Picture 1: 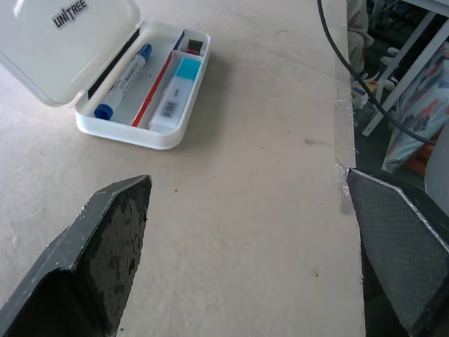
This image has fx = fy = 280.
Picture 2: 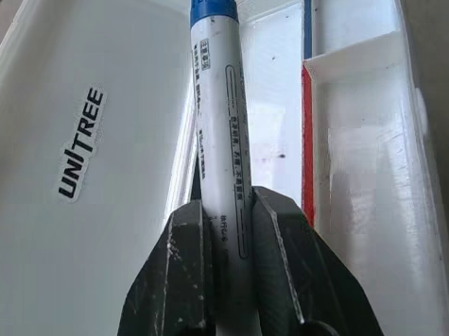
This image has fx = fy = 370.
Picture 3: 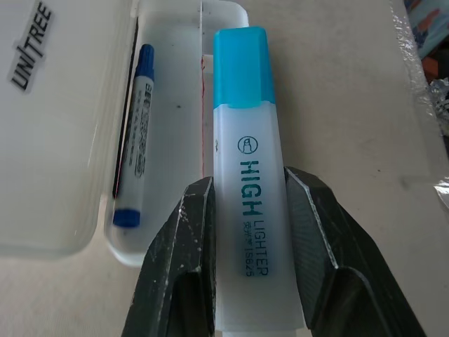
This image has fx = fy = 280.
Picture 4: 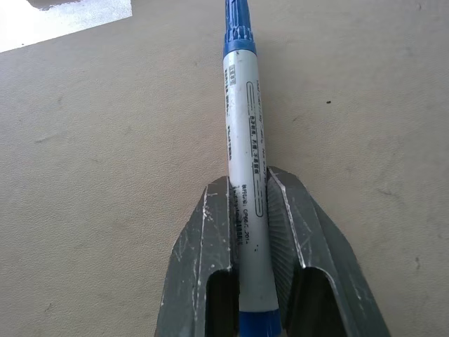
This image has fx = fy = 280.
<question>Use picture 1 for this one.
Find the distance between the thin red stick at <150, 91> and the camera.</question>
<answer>Looks like 256 millimetres.</answer>
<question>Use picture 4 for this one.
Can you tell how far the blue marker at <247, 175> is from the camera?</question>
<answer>Estimated at 91 millimetres.</answer>
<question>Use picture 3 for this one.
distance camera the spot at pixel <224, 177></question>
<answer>It's 97 millimetres away.</answer>
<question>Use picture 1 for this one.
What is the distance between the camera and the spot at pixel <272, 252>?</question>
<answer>Roughly 181 millimetres from the viewpoint.</answer>
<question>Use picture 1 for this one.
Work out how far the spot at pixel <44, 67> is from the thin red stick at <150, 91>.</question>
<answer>The distance is about 84 millimetres.</answer>
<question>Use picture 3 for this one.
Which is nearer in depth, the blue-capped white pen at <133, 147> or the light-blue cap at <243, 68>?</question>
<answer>The closer one is the light-blue cap.</answer>
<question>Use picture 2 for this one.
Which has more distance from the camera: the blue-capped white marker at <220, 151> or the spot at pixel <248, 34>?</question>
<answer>The spot at pixel <248, 34> is the farther one.</answer>
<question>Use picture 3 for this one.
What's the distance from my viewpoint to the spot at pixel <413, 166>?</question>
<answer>Somewhere near 205 millimetres.</answer>
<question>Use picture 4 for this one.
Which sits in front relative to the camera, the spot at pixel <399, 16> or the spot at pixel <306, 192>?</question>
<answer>It's the spot at pixel <306, 192>.</answer>
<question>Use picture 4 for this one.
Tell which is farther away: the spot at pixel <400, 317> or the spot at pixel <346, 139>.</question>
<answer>The spot at pixel <346, 139> is the farther one.</answer>
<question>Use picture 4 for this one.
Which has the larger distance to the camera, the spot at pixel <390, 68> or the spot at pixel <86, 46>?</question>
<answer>The spot at pixel <86, 46>, I'd say.</answer>
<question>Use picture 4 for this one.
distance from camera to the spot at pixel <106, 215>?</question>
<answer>That's 104 millimetres.</answer>
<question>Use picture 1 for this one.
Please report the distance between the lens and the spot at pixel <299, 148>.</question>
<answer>254 millimetres.</answer>
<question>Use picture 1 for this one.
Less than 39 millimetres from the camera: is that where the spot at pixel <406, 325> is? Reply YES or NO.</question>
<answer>NO</answer>
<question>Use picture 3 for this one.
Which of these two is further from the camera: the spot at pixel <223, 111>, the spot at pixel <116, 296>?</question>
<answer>The spot at pixel <116, 296> is the more distant one.</answer>
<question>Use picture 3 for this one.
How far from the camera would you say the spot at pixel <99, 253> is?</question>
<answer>Depth: 140 millimetres.</answer>
